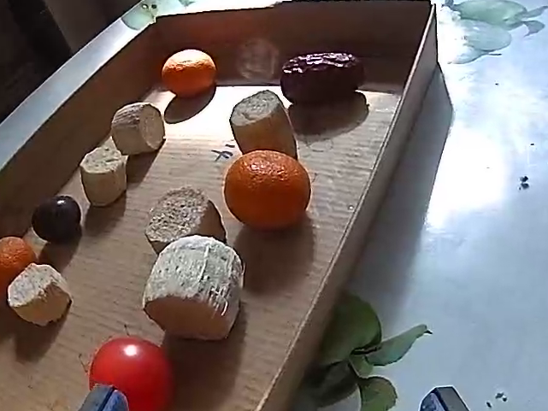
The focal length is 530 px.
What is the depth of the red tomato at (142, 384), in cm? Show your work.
True size ≈ 3.0 cm
Edges: (105, 344), (164, 409)
Size in the image = √((164 - 105)² + (409 - 344)²) = 88 px
Distance = focal length · true size / size in the image = 530 · 3.0 / 88 = 18.1 cm
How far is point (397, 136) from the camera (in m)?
0.206
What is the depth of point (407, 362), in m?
0.170
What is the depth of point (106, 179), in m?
0.257
